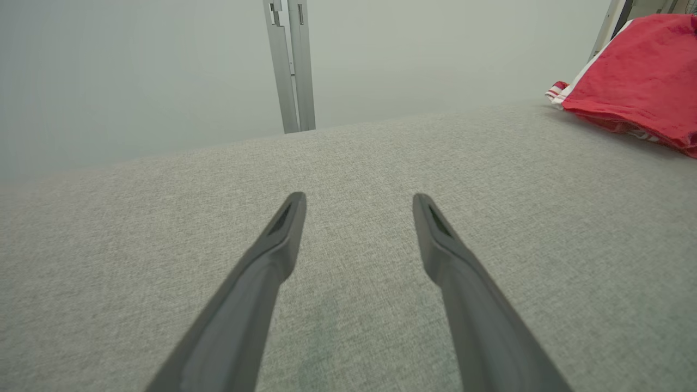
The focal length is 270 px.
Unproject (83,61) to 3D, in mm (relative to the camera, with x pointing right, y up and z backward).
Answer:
(-464, 222, -440)

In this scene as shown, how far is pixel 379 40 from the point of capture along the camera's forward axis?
598mm

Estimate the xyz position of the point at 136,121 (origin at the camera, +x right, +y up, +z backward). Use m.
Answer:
(-0.424, 0.132, -0.521)

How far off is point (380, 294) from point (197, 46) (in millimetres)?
564

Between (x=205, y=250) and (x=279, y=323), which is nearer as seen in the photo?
(x=279, y=323)

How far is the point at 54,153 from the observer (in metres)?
0.496

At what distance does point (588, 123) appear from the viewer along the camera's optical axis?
33.5cm

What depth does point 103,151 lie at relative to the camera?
0.526 m

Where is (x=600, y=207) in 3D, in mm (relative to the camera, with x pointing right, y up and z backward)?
(192, -16, -194)

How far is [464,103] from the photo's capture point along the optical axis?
783 mm

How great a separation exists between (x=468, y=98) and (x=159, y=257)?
0.836 meters

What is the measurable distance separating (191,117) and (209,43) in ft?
0.502

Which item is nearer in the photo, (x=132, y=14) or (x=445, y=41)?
(x=132, y=14)

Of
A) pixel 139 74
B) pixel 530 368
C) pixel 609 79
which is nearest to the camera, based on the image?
pixel 530 368

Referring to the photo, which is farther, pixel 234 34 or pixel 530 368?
pixel 234 34

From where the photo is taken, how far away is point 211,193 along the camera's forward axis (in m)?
0.212

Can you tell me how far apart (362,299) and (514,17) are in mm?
871

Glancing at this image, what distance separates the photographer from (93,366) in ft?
0.358

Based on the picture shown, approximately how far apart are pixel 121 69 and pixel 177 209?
1.500ft

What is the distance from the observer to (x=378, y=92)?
0.669 m

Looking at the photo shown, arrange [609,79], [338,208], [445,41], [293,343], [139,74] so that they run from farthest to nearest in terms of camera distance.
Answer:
1. [445,41]
2. [139,74]
3. [609,79]
4. [338,208]
5. [293,343]

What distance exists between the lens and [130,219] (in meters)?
0.187

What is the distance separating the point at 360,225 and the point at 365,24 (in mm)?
545
